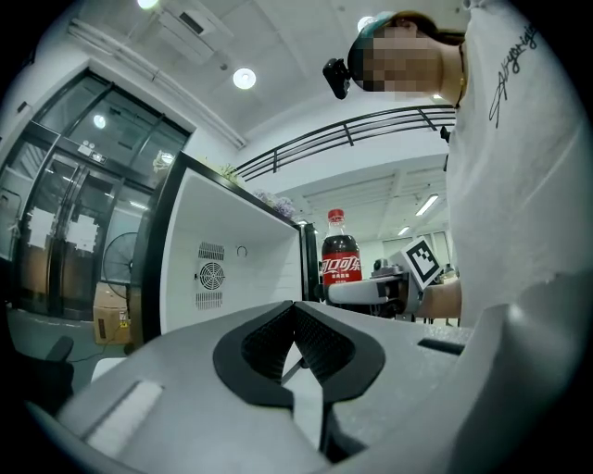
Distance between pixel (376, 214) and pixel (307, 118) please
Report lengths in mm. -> 3129 mm
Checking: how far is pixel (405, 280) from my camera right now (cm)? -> 16.1 cm
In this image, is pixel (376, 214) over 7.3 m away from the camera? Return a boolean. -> false
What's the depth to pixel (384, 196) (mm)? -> 2753 mm
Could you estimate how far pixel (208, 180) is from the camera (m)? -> 0.206 m
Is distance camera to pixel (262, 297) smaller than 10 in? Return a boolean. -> false
